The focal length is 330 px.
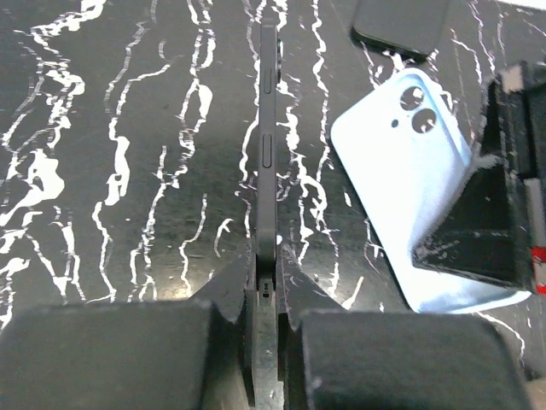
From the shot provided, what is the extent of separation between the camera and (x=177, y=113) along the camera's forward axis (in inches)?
9.96

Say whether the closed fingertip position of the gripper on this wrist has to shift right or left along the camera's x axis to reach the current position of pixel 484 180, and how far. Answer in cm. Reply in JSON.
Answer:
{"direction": "right", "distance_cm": 10.8}

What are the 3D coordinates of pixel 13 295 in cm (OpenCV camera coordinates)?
(-17.5, 5.9, 22.0)

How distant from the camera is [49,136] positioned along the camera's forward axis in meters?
0.245

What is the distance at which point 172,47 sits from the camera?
0.869 feet

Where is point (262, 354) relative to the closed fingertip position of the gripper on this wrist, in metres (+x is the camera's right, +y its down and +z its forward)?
(-0.006, 0.078, 0.070)

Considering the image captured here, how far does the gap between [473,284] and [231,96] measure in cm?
22.6

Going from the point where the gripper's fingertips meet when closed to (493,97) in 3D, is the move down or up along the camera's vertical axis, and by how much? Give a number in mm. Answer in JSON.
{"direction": "up", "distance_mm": 70}

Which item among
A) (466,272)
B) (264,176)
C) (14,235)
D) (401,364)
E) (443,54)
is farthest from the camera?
(443,54)

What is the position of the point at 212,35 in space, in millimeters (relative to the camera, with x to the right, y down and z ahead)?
(-50, -140, 269)

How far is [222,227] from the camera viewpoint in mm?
236

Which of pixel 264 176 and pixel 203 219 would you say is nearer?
pixel 264 176

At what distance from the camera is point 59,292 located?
0.729ft

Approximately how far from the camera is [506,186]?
0.512ft

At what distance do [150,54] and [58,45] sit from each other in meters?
0.073

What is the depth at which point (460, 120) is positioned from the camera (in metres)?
0.262

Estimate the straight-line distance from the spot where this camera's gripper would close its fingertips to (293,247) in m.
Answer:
0.088

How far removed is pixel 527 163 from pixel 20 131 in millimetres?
316

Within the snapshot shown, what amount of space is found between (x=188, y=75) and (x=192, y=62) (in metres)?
0.012

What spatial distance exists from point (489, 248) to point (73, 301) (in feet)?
0.829

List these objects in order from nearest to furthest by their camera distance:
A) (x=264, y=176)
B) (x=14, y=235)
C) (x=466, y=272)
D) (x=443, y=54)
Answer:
1. (x=264, y=176)
2. (x=466, y=272)
3. (x=14, y=235)
4. (x=443, y=54)

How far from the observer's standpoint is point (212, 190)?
242 mm

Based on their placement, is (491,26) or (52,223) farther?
(491,26)

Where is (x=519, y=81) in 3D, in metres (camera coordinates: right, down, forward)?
(0.096, -0.049, 0.128)

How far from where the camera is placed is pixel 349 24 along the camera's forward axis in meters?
0.277

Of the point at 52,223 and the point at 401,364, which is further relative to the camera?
the point at 52,223

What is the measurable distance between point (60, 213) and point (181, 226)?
0.281 ft
